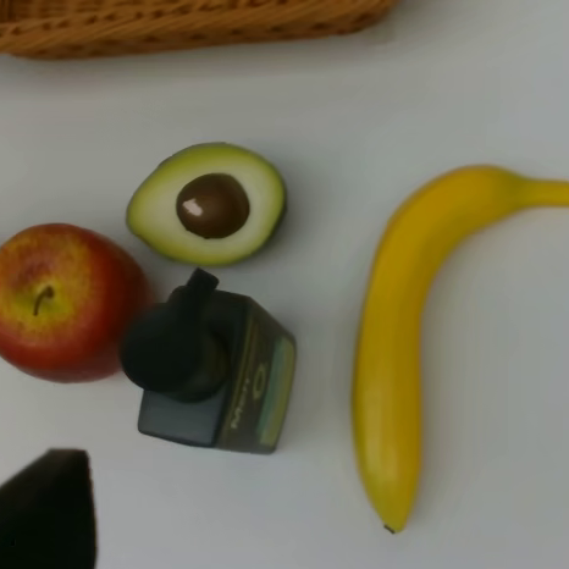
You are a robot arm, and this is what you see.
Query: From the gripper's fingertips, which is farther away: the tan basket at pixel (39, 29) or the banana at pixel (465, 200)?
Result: The tan basket.
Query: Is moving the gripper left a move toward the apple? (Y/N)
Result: Y.
